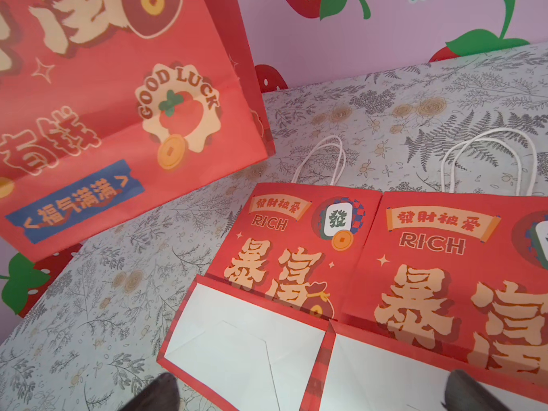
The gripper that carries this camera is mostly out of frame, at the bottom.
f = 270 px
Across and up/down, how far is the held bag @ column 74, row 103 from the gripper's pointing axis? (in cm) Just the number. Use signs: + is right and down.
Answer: [-15.4, -8.1]
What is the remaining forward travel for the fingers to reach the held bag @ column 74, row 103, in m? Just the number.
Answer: 0.128
